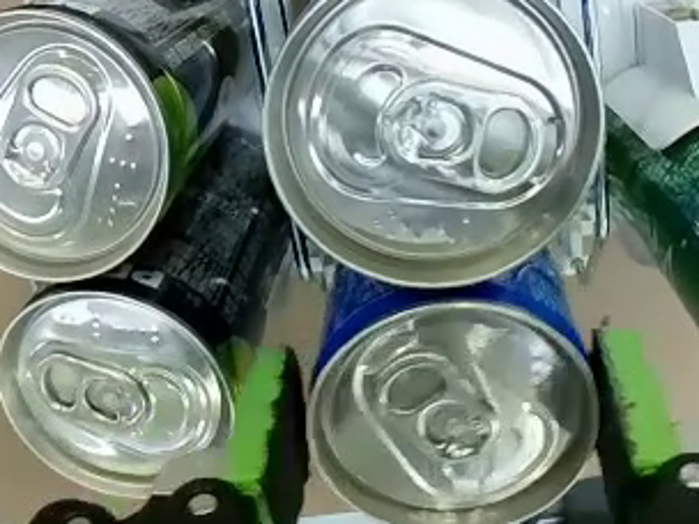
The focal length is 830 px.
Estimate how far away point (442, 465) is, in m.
0.141
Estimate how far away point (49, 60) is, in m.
0.139
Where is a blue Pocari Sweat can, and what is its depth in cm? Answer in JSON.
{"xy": [451, 396], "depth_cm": 13.8}
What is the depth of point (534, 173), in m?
0.127
